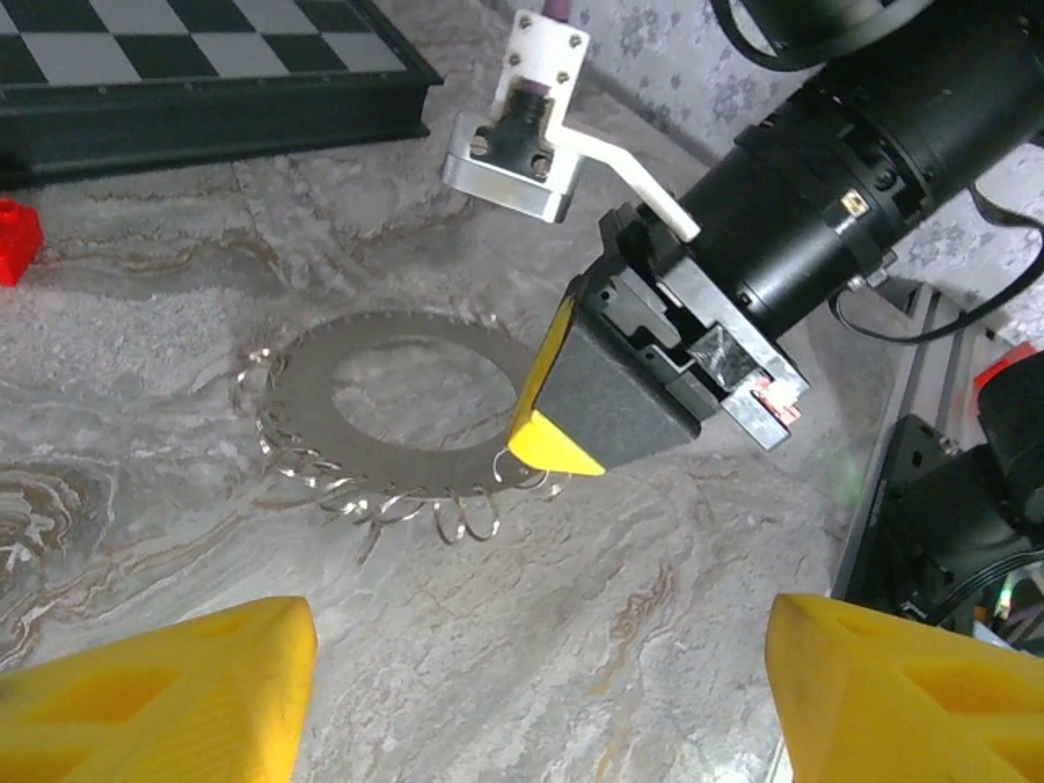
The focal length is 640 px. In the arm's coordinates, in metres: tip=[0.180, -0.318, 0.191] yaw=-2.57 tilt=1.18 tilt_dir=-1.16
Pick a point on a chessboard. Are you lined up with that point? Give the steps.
Chessboard: pixel (115, 85)
Where the gripper would land if it went straight down: below the image
Gap right in the image ~ -0.179 m
Gap up in the image ~ 0.283 m
Image right, in the arm's axes = (cos(yaw), sin(yaw)) = (cos(-2.57), sin(-2.57)) = (-0.841, -0.541)
Image up, in the arm's axes = (-sin(yaw), cos(yaw)) = (0.541, -0.841)
Move = gap right * image right + gap up * image up = -0.179 * (-0.841, -0.541) + 0.283 * (0.541, -0.841) = (0.304, -0.141) m
Goal = tip + move = (0.180, -0.318) + (0.304, -0.141) = (0.484, -0.459) m
Distance to move = sqrt(0.304**2 + (-0.141)**2) = 0.335 m
Lined up (within 0.02 m)? 0.335 >= 0.02, so no
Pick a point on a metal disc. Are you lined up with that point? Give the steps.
Metal disc: pixel (397, 468)
Where the gripper would land if it went straight down: below the image
Gap right in the image ~ -0.006 m
Gap up in the image ~ 0.130 m
Image right, in the arm's axes = (cos(yaw), sin(yaw)) = (cos(-2.57), sin(-2.57)) = (-0.841, -0.541)
Image up, in the arm's axes = (-sin(yaw), cos(yaw)) = (0.541, -0.841)
Move = gap right * image right + gap up * image up = -0.006 * (-0.841, -0.541) + 0.130 * (0.541, -0.841) = (0.075, -0.106) m
Goal = tip + move = (0.180, -0.318) + (0.075, -0.106) = (0.255, -0.424) m
Distance to move = sqrt(0.075**2 + (-0.106)**2) = 0.130 m
Lined up (within 0.02 m)? 0.130 >= 0.02, so no
